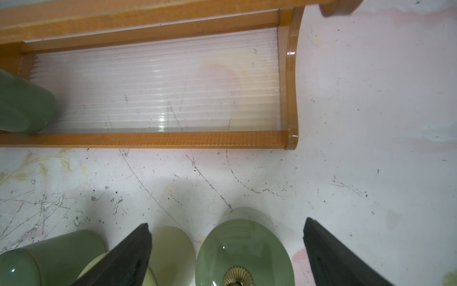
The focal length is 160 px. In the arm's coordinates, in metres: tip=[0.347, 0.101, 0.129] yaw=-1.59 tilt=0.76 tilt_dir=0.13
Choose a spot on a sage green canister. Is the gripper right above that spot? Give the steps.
Sage green canister: at (50, 262)
Where the gripper would land: (238, 210)
Gap right in the picture ≈ -0.187 m
Gap up in the picture ≈ -0.046 m
Picture right, in the arm's axes = (cos(yaw), sin(yaw)) = (cos(-1.59), sin(-1.59)) = (-0.019, -1.000)
Picture up, in the arm's axes = (-sin(yaw), cos(yaw)) = (1.000, -0.019)
Move = gap right × picture right + gap up × picture up = -0.187 × (-0.019, -1.000) + (-0.046) × (1.000, -0.019) = (-0.042, 0.188) m
Target = tip + move = (0.347, 0.101) + (-0.042, 0.188) = (0.305, 0.289) m
Length of the move = √((-0.042)² + 0.188²) = 0.193 m
Lined up (within 0.02 m)? 0.193 ≥ 0.02, so no
